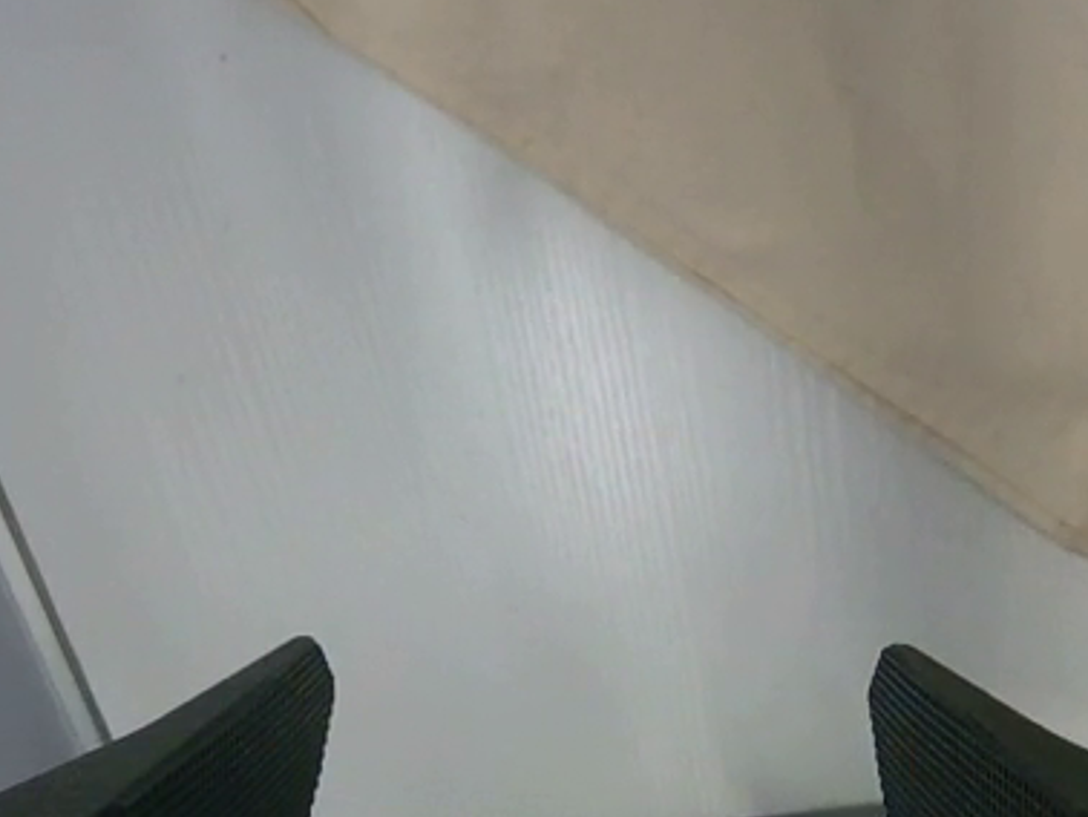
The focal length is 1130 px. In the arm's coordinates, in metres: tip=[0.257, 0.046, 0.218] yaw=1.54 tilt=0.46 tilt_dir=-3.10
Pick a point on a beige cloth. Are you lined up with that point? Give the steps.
Beige cloth: at (974, 96)
Spot straight below the gripper: (630, 315)
Gap right in the image: about 0.095 m
Gap up in the image: about 0.064 m
Image right, in the arm's axes = (cos(yaw), sin(yaw)) = (cos(1.54), sin(1.54)) = (0.031, 1.000)
Image up, in the arm's axes = (-sin(yaw), cos(yaw)) = (-1.000, 0.031)
Move = gap right * image right + gap up * image up = 0.095 * (0.031, 1.000) + 0.064 * (-1.000, 0.031) = (-0.061, 0.097) m
Goal = tip + move = (0.257, 0.046) + (-0.061, 0.097) = (0.196, 0.143) m
Distance to move = sqrt((-0.061)^2 + 0.097^2) = 0.115 m
Lined up (within 0.02 m)? 0.115 >= 0.02, so no
